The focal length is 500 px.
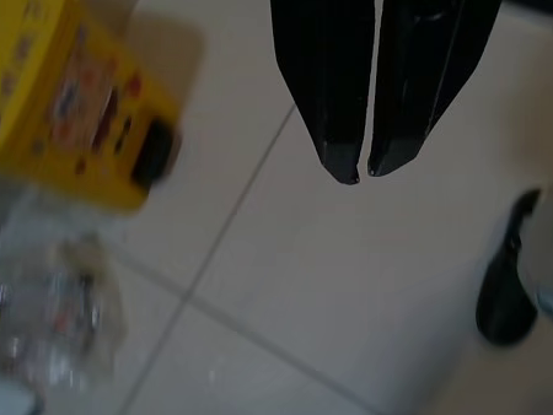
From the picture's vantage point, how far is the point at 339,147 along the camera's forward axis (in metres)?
0.083

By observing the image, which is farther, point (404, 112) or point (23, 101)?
point (23, 101)

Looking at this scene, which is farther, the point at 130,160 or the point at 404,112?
the point at 130,160

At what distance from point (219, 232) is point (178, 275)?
0.081 metres

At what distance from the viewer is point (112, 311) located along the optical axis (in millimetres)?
696

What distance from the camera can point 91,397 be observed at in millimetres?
681

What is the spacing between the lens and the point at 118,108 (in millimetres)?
629

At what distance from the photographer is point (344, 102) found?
2.97 inches

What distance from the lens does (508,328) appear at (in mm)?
538

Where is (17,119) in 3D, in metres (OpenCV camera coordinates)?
(-0.237, -0.081, 0.484)

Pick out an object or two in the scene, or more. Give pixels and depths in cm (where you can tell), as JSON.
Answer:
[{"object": "yellow box", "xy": [32, 98], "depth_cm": 49.3}, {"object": "crinkly clear bag", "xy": [39, 306]}, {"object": "floor tiles", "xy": [293, 344], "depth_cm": 64.4}]

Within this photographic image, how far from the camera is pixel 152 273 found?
0.702 m

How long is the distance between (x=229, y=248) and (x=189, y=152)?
0.155 metres

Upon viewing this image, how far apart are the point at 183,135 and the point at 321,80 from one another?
69.5 centimetres

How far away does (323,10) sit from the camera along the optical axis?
0.066 m

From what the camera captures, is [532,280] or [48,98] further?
[48,98]

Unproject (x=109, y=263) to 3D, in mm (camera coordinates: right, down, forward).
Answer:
(-231, 79, 715)

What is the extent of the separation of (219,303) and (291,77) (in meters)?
0.621
